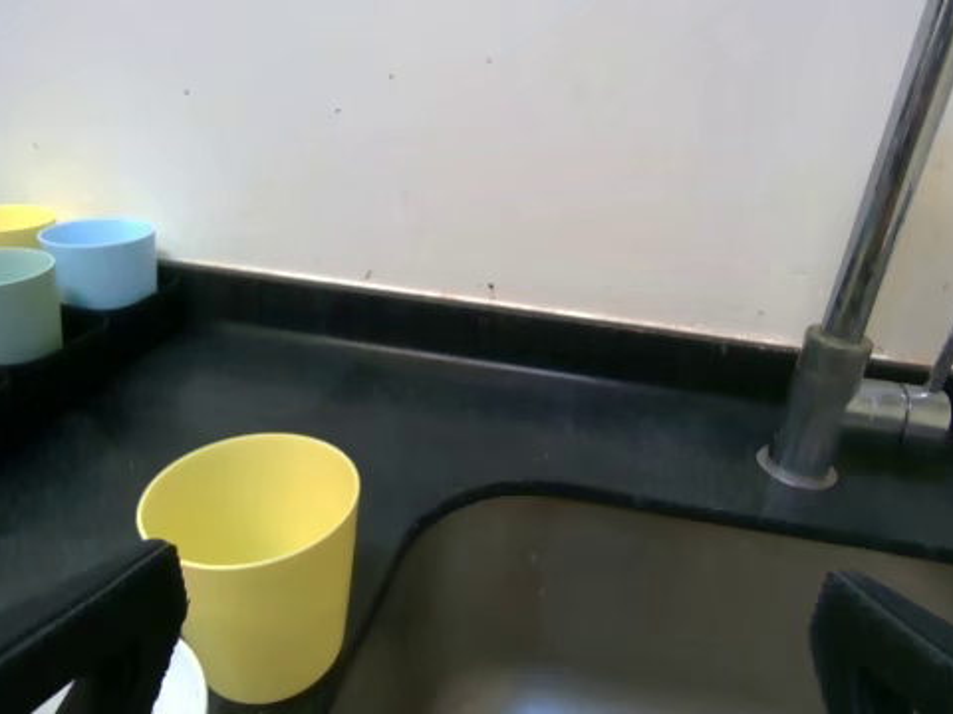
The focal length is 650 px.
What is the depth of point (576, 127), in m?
0.459
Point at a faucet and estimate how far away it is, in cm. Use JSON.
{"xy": [838, 403], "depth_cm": 38.8}
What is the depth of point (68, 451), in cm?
38.9
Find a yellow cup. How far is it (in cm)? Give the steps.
Location: (251, 502)
Edges: (223, 441), (322, 675)
Apparent size = sqrt((322 - 223)^2 + (675 - 441)^2) = 254 px
True size: about 10.2 cm
Depth = focal length * true size / apparent size = 650 * 10.2 / 254 = 26.1 cm
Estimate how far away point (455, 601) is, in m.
0.334
